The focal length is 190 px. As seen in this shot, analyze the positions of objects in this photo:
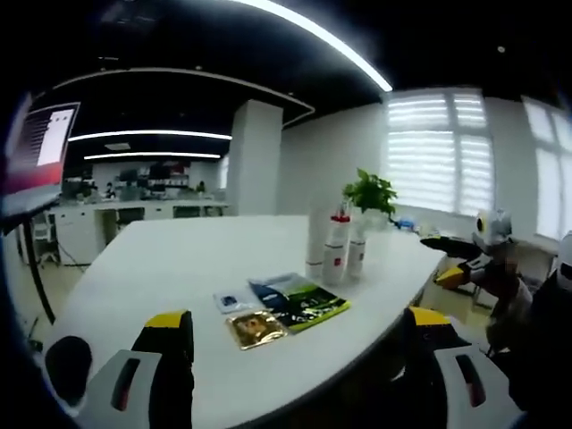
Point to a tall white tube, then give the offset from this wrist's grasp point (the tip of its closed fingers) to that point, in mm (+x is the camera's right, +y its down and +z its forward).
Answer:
[315, 239], offset (44, -23, 259)

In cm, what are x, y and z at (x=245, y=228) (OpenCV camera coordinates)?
(-23.5, 1.0, 88.2)

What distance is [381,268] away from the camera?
46.3cm

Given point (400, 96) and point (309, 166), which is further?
point (309, 166)

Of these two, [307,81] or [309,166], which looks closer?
[307,81]

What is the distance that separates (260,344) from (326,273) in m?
0.204

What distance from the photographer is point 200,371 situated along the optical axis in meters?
0.133

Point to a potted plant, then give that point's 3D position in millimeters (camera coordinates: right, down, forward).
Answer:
(371,192), at (468, -206, 1081)

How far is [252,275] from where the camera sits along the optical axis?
1.272 feet

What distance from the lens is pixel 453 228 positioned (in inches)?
67.47

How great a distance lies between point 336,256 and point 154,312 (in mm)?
330

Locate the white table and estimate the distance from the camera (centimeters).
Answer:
[161,259], 39.7 centimeters

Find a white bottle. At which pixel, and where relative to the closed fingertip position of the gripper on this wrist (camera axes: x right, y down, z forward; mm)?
[357,252], offset (134, 5, 260)

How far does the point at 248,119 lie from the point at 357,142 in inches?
71.35

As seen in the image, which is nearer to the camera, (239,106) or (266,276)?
(266,276)

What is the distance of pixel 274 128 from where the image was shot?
9.736 ft

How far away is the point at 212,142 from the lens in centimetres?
496.1

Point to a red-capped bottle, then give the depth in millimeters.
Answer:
(336, 252), 347 millimeters

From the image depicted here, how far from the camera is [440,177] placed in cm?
181.7

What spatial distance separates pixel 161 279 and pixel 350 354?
1.184ft

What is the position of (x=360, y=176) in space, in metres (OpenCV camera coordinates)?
(0.443, -0.335, 1.195)

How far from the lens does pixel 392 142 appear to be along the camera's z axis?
227.4 centimetres
